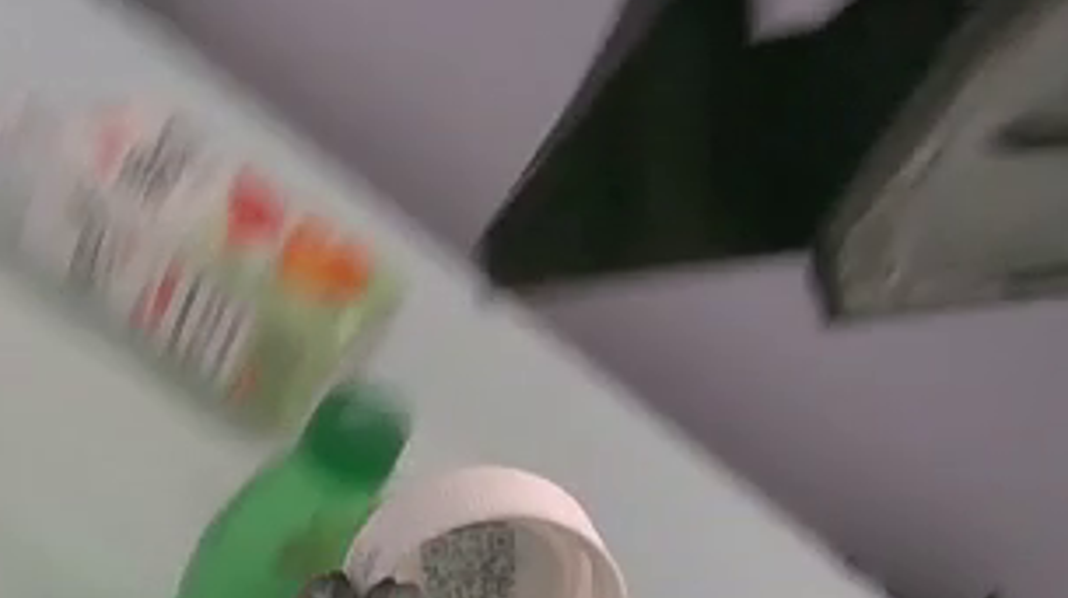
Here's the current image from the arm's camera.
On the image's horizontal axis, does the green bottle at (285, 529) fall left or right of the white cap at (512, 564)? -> Left.
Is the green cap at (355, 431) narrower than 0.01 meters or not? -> Nope.
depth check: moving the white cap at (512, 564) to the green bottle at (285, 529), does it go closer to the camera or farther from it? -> Farther.
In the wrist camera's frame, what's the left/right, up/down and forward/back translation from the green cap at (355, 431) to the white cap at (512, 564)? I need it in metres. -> 0.022 meters right, 0.018 meters down, 0.268 meters back.
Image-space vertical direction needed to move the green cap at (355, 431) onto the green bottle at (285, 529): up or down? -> Down.
